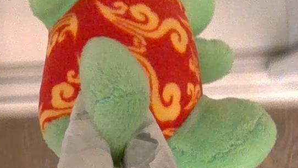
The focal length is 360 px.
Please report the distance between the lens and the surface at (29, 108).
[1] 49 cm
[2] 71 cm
2
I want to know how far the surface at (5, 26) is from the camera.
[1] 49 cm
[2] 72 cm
2
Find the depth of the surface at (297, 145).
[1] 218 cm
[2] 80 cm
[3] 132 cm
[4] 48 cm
2
